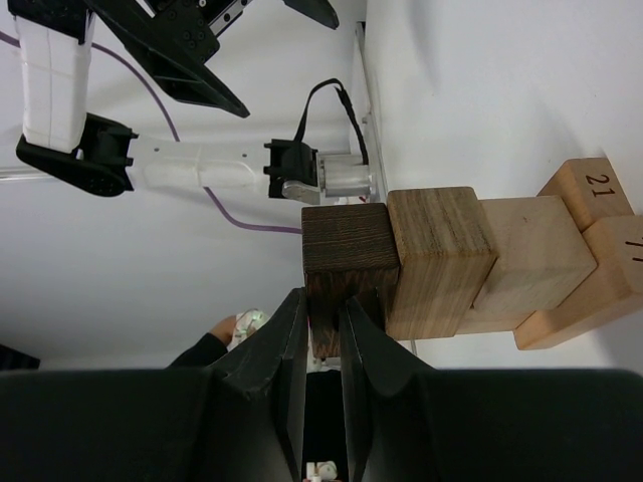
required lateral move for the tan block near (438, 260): Right
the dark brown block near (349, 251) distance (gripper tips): 34 mm
